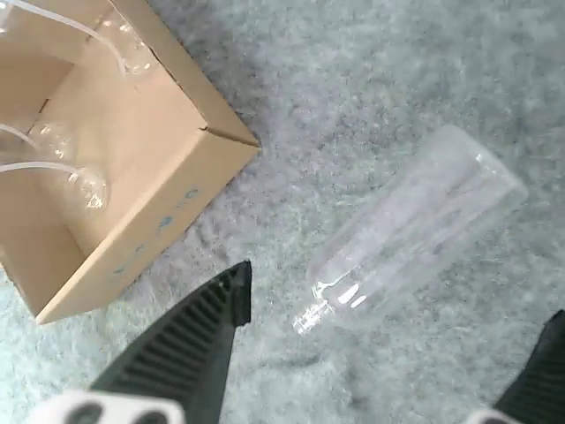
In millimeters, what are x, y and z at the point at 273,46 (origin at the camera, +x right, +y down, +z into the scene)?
(-9, -90, 216)

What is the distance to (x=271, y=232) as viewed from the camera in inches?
8.65

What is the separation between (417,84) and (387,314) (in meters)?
0.110

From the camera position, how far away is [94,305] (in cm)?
25.6

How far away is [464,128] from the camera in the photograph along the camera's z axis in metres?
0.177

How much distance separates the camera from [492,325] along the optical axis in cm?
17.6

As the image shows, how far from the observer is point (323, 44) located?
203 millimetres

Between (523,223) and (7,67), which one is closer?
(523,223)

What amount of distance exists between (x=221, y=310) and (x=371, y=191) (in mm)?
110

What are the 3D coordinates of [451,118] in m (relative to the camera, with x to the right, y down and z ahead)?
(0.072, -0.042, 0.179)

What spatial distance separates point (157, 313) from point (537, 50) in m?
0.245

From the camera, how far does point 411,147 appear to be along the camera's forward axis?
0.611 feet

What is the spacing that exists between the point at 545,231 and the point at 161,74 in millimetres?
226

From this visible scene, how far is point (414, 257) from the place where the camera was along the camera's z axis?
188mm

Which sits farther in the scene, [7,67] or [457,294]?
[7,67]

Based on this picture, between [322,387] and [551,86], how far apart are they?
176 mm

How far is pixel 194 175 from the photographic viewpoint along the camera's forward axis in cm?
19.6

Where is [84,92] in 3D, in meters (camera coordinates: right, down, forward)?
(-0.146, -0.086, 0.282)

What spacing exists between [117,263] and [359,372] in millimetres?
143

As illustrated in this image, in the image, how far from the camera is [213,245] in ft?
0.777
